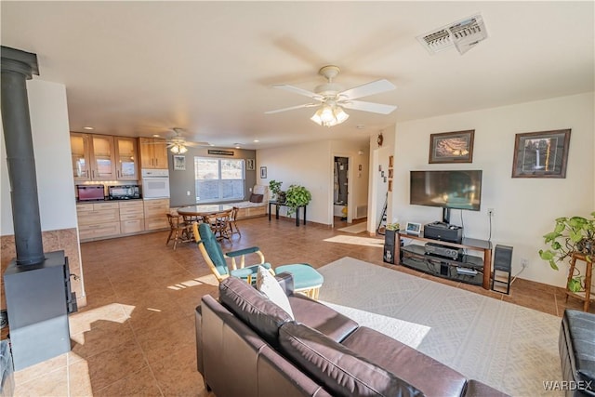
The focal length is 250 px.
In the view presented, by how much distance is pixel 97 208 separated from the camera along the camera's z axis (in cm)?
578

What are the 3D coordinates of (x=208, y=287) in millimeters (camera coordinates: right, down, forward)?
(-1184, 1190, 3395)

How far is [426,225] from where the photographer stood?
397cm

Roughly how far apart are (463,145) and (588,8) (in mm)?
2625

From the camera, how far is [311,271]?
2789 mm

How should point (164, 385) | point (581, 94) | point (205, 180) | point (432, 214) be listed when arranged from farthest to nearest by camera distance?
1. point (205, 180)
2. point (432, 214)
3. point (581, 94)
4. point (164, 385)

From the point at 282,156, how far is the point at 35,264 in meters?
6.75

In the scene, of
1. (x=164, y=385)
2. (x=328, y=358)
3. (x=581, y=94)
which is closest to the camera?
(x=328, y=358)

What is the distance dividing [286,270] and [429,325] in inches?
60.7

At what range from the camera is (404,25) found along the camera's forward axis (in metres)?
1.61

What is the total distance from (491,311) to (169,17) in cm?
392

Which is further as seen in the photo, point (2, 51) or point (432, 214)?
point (432, 214)

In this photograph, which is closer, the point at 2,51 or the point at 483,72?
the point at 2,51

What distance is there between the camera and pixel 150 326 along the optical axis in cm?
254

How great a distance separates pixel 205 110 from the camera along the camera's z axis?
12.2 feet

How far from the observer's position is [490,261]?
3334 millimetres

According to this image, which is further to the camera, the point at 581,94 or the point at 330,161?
the point at 330,161

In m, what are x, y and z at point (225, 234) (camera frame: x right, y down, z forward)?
(-1.68, 0.84, 5.93)

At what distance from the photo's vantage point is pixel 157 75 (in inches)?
95.3

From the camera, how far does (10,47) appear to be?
6.12ft

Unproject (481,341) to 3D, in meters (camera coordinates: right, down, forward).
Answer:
(1.67, 1.30, 2.31)

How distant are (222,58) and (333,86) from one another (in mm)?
930

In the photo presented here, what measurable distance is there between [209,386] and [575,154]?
14.9 feet
